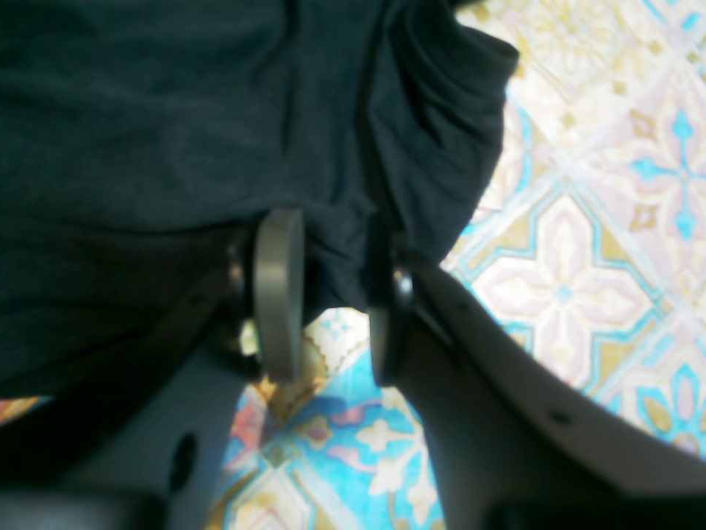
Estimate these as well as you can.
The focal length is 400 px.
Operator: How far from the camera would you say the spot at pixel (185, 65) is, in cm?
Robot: The range from the camera to the spot at pixel (185, 65) is 16.1 centimetres.
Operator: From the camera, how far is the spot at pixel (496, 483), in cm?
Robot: The camera sees the spot at pixel (496, 483) at a depth of 6.6 centimetres.
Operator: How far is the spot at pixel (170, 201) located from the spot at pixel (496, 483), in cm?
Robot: Measured in 3D, the distance from the spot at pixel (170, 201) to the spot at pixel (496, 483) is 13.4 centimetres.
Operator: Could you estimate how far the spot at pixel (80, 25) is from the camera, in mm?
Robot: Relative to the camera, the spot at pixel (80, 25) sits at a depth of 155 millimetres.
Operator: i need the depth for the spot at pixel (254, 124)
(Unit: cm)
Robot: Seen from the camera, the spot at pixel (254, 124) lies at a depth of 16.5 centimetres.
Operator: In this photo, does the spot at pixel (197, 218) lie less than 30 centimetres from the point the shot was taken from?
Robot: yep
